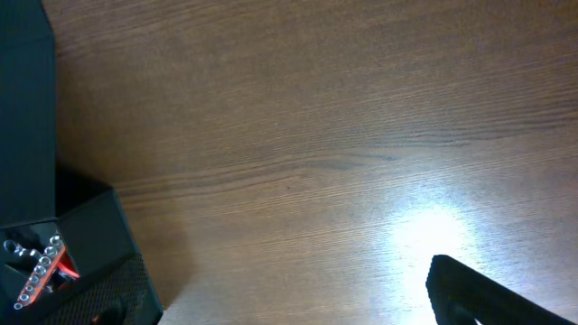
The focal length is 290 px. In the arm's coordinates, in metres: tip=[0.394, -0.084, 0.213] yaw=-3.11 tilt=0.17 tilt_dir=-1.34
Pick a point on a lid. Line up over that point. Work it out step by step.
Lid: pixel (27, 44)
Where the gripper would land: (294, 140)
Gap right in the picture ≈ -0.268 m
Gap up in the picture ≈ 0.095 m
Picture right, in the arm's axes = (cos(yaw), sin(yaw)) = (cos(-3.11), sin(-3.11)) = (-1.000, -0.032)
Picture up, in the arm's axes = (-sin(yaw), cos(yaw)) = (0.032, -1.000)
Move = gap right × picture right + gap up × picture up = -0.268 × (-1.000, -0.032) + 0.095 × (0.032, -1.000) = (0.271, -0.086) m
Goal = tip + move = (0.394, -0.084) + (0.271, -0.086) = (0.665, -0.170) m
Distance to move = √(0.271² + (-0.086)²) = 0.284 m
Lined up already (within 0.02 m)? 0.284 ≥ 0.02, so no
